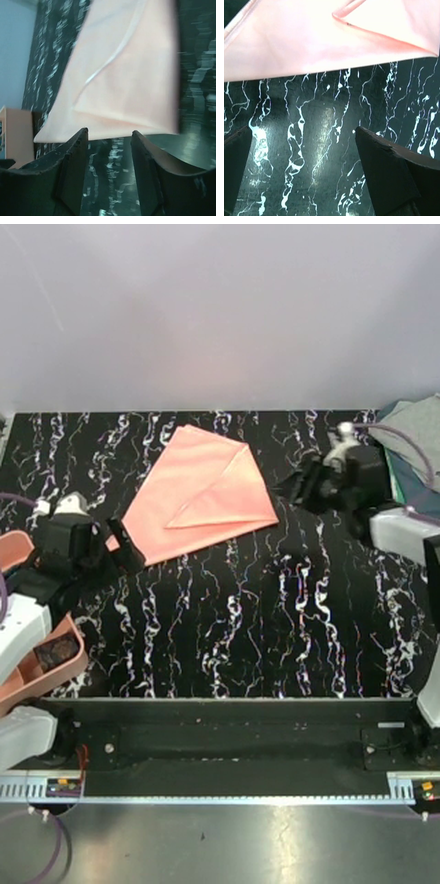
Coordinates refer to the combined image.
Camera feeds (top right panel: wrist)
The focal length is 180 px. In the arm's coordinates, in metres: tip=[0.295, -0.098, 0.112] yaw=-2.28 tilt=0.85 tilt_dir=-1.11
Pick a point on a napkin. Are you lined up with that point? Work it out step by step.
Napkin: pixel (311, 38)
Spot straight below the gripper: (274, 115)
Error right in the image ≈ 0.048 m
Error up in the image ≈ 0.106 m
Image right, in the arm's axes = (cos(yaw), sin(yaw)) = (cos(-2.28), sin(-2.28)) = (-0.651, -0.759)
Image up, in the arm's axes = (-sin(yaw), cos(yaw)) = (0.759, -0.651)
Move = error right · image right + error up · image up = 0.048 · (-0.651, -0.759) + 0.106 · (0.759, -0.651) = (0.049, -0.105) m
Goal = tip + move = (0.295, -0.098) + (0.049, -0.105) = (0.344, -0.203) m
Length of the move = √(0.049² + (-0.105)²) = 0.116 m
Lined up (within 0.02 m)? 0.116 ≥ 0.02, so no
